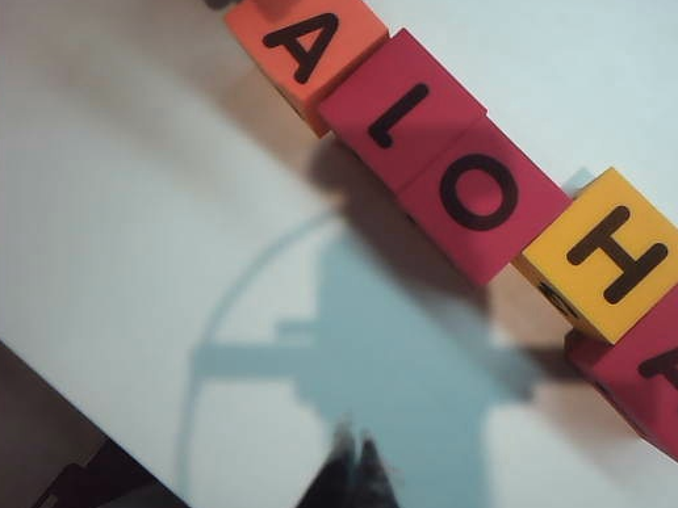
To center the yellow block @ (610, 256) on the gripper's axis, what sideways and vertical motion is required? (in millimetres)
right by 83 mm, down by 51 mm
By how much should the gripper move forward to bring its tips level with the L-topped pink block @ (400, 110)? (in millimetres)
168 mm
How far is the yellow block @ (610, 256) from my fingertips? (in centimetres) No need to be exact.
16 cm
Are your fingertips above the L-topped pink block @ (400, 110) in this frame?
no
